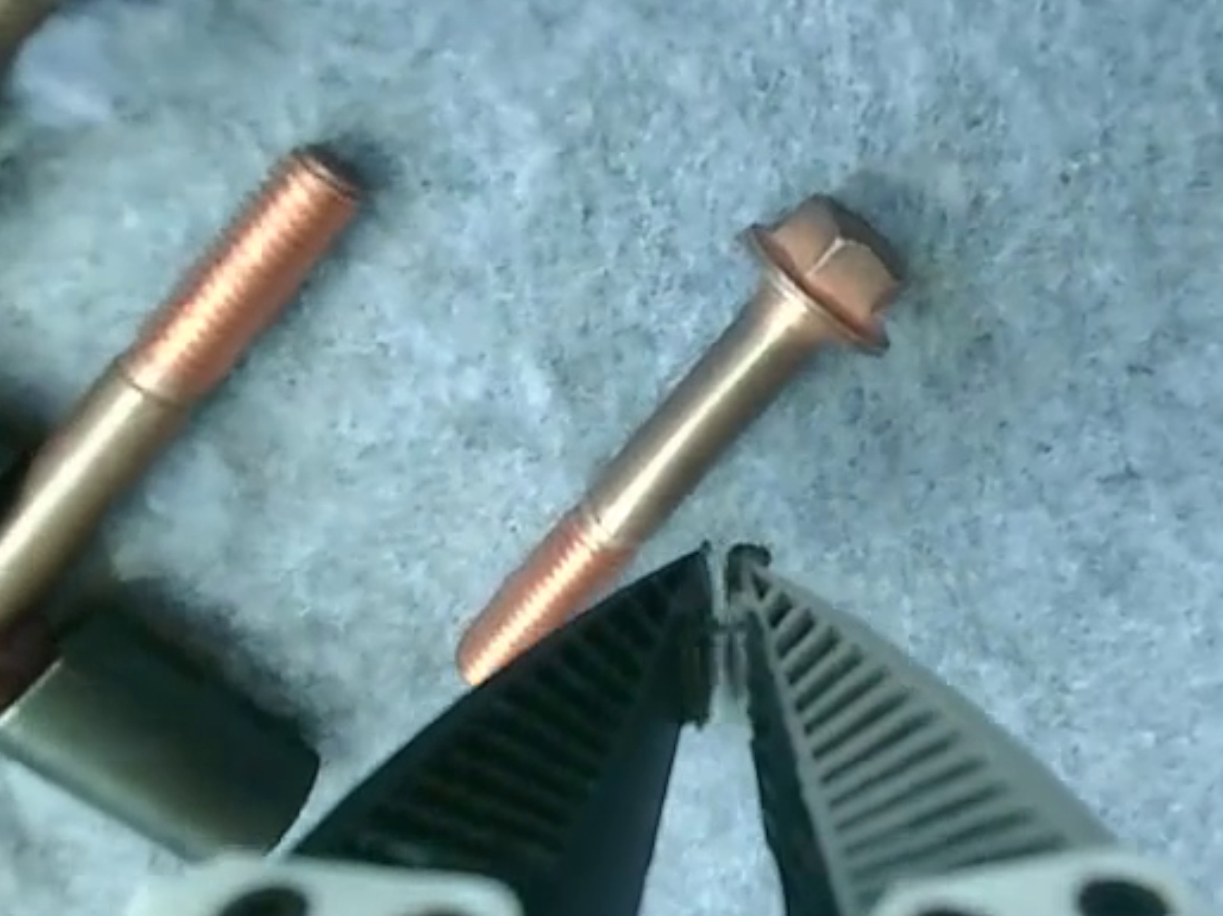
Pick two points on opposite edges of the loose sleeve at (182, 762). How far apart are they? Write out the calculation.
Physical size ≈ 3.5 cm
Edges: (45, 669), (284, 831)
Apparent size = √((284 - 45)² + (831 - 669)²) = 289 px
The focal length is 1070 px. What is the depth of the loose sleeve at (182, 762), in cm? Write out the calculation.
Distance from the camera = focal length × physical size / apparent size = 1070 × 3.5 / 289 = 13.0 cm
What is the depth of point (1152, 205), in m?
0.132
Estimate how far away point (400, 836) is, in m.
0.082
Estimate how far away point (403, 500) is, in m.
0.132
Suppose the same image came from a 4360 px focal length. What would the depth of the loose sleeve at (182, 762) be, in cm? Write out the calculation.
Distance from the camera = focal length × physical size / apparent size = 4360 × 3.5 / 289 = 52.8 cm
